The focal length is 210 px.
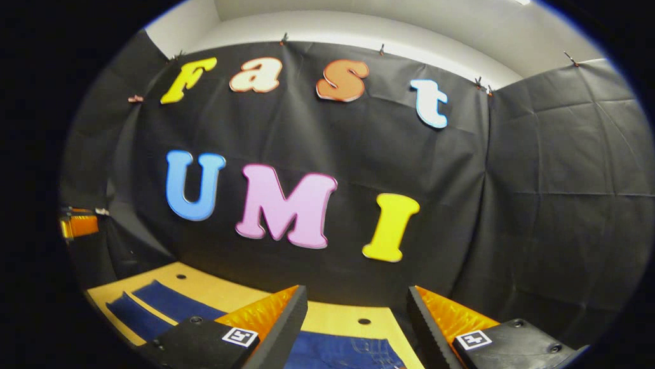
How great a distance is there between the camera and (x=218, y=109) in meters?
0.77

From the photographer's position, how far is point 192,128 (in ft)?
2.36

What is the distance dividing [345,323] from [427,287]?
0.43 m

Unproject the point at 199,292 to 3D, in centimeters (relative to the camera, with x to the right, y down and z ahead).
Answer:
(-59.4, 51.2, 64.8)

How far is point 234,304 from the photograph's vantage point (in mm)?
638

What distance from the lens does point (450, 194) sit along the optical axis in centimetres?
72.6

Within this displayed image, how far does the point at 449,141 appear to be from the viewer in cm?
72.4

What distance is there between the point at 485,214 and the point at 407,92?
26.41 inches

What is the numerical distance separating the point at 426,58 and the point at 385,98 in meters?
0.41

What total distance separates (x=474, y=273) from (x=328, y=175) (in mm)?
769

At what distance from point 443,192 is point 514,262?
0.44m

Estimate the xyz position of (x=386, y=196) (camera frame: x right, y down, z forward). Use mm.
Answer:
(224, 52, 747)

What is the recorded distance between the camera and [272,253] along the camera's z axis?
2.570 ft

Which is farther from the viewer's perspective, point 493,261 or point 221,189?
point 221,189

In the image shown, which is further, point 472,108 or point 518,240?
point 472,108

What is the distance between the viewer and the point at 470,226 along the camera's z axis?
0.70m

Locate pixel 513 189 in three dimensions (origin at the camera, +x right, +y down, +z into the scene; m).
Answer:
(0.701, 0.001, 0.533)

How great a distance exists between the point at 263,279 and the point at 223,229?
30.3 centimetres

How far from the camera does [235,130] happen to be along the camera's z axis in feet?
2.65

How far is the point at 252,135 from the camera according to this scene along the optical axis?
0.79m
